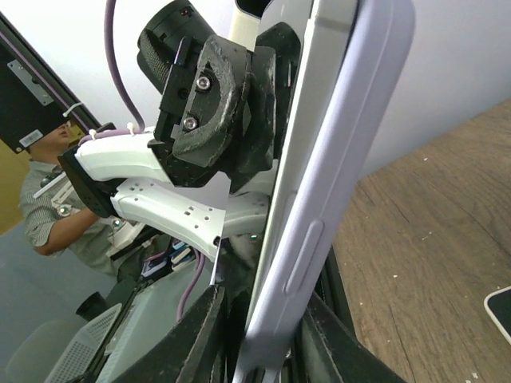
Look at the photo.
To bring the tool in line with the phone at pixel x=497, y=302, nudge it right.
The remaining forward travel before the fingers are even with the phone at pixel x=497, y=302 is 145 mm.
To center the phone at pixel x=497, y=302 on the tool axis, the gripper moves 220 mm to the right and 141 mm down.
